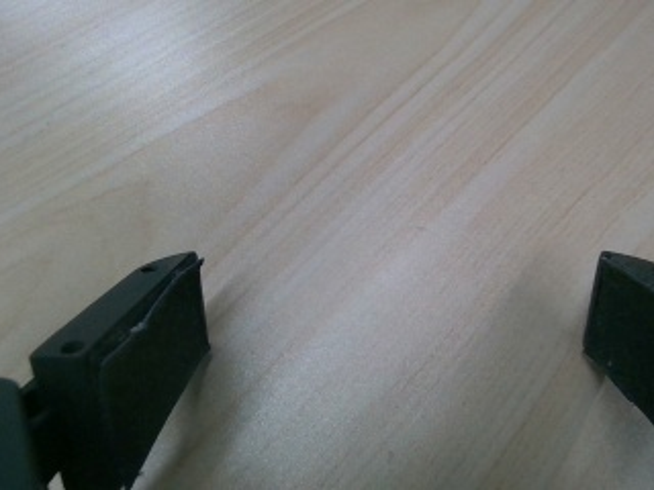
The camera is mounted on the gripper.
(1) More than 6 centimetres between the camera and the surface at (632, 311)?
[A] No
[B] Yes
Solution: B
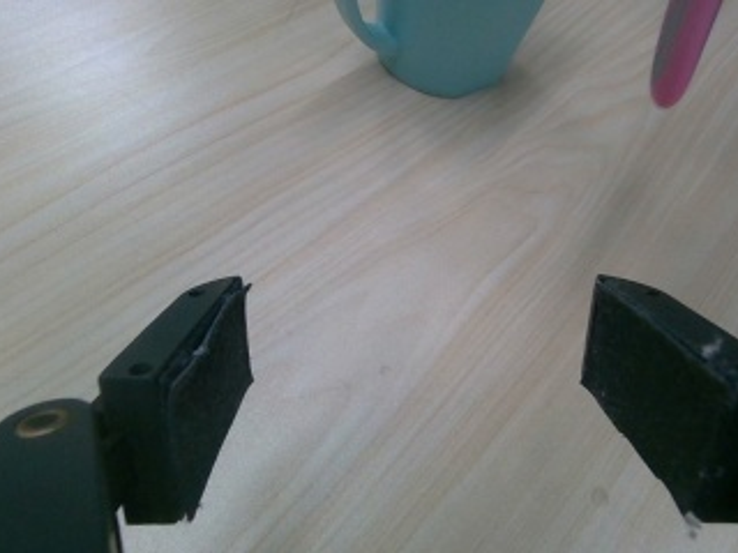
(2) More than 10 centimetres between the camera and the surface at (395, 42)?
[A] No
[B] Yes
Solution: B
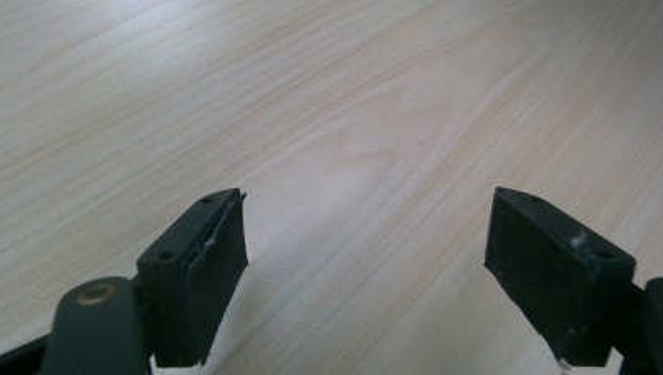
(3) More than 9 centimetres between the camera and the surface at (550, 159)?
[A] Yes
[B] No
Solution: A
